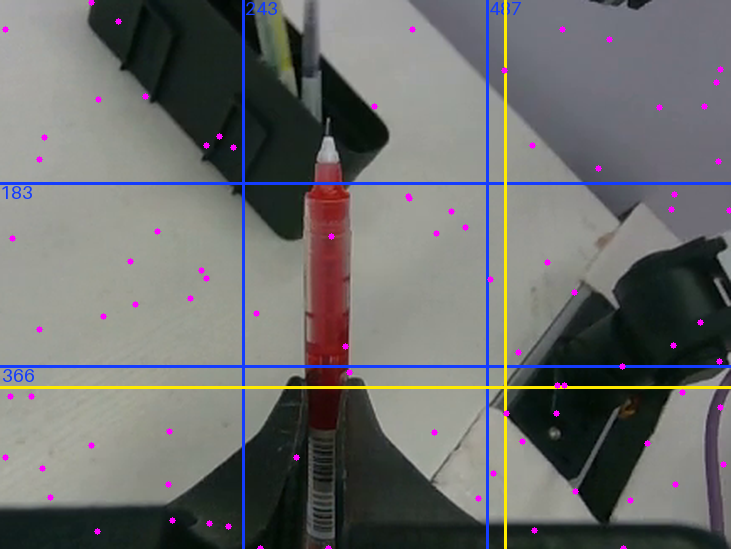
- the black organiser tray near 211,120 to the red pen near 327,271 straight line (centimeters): 35.7
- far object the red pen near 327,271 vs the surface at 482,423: surface at 482,423
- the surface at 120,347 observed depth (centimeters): 37.0
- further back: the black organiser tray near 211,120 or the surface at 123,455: black organiser tray near 211,120
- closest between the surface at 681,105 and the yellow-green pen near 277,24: yellow-green pen near 277,24
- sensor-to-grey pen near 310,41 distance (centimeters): 42.6
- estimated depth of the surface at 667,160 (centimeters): 71.8
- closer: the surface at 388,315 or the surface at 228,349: surface at 228,349
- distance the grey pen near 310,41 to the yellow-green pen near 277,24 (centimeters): 3.2
